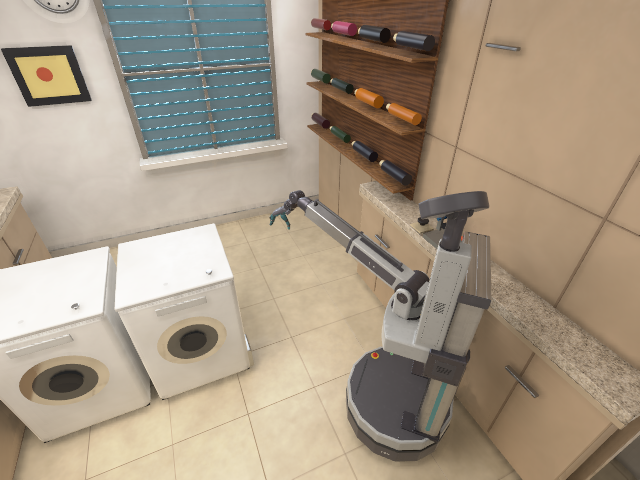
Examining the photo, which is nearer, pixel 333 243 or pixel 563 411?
pixel 563 411

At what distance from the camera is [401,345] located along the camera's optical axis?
1.51 metres

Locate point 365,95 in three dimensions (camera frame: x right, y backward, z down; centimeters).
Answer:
(32.5, -246.8, -103.2)

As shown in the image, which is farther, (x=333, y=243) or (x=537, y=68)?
(x=333, y=243)

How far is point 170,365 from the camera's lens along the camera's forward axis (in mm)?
2086

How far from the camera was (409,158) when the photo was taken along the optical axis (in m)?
2.35

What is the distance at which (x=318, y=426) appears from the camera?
2.11 metres

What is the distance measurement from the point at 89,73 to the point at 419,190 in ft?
9.00

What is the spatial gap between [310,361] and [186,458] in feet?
3.08

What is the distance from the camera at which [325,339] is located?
8.647 feet

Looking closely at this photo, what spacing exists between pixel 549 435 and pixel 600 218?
1.03 meters

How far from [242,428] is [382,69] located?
98.75 inches

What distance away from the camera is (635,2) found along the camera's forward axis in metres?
1.14

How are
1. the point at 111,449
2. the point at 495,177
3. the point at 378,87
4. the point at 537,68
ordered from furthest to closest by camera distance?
the point at 378,87 > the point at 111,449 > the point at 495,177 > the point at 537,68

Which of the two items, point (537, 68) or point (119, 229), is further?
point (119, 229)

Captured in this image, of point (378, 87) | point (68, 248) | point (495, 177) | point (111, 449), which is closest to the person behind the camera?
point (495, 177)

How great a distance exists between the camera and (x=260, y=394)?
89.60 inches

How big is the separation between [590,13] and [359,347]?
2.20 meters

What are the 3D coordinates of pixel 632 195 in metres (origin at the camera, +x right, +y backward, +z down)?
(1.147, -1.269, -0.163)

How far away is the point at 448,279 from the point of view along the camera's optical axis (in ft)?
4.06

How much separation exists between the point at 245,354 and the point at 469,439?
1.47m

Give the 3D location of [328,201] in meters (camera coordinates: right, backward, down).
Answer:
(0.098, -3.997, -0.445)

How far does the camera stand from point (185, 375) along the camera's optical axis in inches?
86.06
